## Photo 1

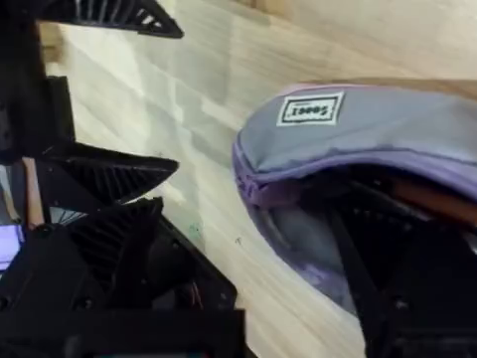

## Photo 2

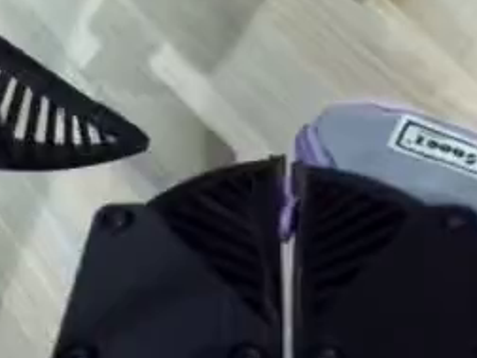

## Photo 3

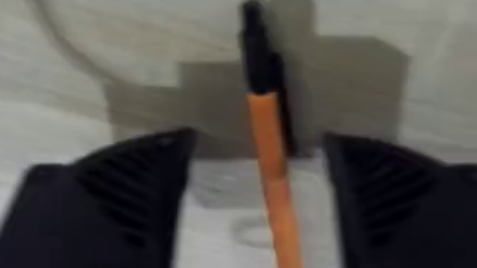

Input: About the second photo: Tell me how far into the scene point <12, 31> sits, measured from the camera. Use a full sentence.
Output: The distance from the camera to point <12, 31> comes out to 0.40 meters.
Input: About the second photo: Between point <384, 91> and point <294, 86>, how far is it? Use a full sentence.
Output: The straight-line distance between point <294, 86> and point <384, 91> is 0.04 meters.
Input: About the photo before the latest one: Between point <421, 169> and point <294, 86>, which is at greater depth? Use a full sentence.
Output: As for point <421, 169> and point <294, 86>, the farther away is point <294, 86>.
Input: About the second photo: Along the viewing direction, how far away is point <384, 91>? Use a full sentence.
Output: The distance from the camera to point <384, 91> is 0.32 meters.
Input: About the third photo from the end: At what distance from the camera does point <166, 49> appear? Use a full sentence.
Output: The depth of point <166, 49> is 0.38 meters.
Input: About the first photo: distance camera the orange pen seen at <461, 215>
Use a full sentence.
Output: The range from the camera to the orange pen seen at <461, 215> is 0.18 meters.
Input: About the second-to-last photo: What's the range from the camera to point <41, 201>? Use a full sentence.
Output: Point <41, 201> sits 0.39 meters from the camera.
